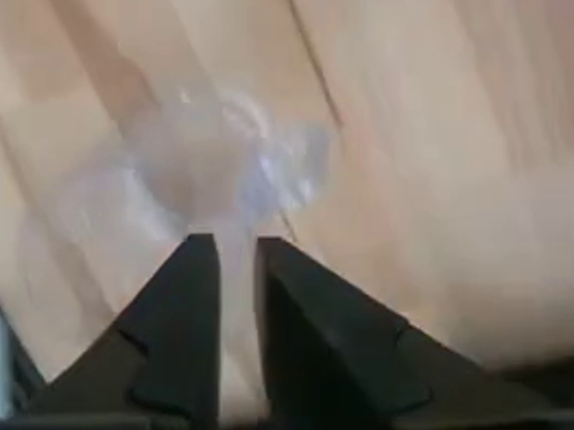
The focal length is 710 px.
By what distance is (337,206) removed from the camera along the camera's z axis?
0.281 meters

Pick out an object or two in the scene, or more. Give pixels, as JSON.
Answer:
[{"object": "small clear cup", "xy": [199, 169]}]

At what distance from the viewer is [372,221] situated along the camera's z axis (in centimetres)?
28.2

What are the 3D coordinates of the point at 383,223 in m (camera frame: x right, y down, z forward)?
(0.036, 0.003, 0.282)

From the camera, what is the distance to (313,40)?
251mm

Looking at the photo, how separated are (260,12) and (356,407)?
200 mm

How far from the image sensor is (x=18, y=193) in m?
0.296

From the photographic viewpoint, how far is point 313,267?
0.096m

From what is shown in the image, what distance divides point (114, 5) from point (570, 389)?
224 mm

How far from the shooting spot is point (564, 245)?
0.912ft

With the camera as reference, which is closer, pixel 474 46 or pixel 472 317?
pixel 474 46

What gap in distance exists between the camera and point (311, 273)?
0.093 metres

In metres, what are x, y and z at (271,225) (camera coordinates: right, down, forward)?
(-0.007, 0.004, 0.288)

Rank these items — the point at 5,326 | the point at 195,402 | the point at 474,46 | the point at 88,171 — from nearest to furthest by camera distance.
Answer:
1. the point at 195,402
2. the point at 474,46
3. the point at 88,171
4. the point at 5,326

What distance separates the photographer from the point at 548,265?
283 mm

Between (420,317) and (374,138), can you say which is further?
(420,317)

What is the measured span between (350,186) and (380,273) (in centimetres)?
4.0

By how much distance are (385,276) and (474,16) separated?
106mm
